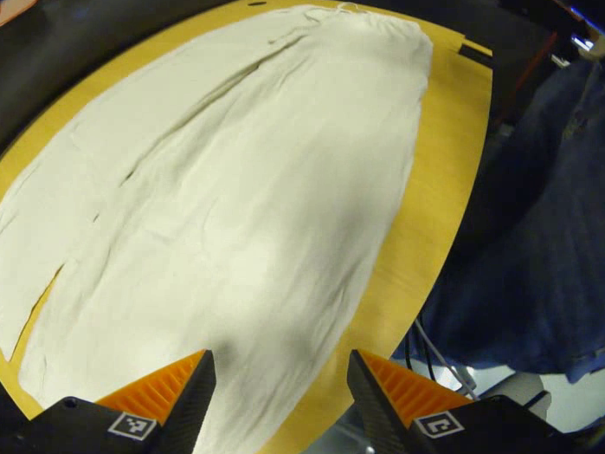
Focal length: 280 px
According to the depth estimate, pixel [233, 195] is 211 mm from the camera.
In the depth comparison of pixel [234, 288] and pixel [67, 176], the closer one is pixel [234, 288].
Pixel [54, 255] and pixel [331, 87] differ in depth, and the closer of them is pixel [54, 255].
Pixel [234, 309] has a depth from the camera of 175 mm.
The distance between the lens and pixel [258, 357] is 161 mm.
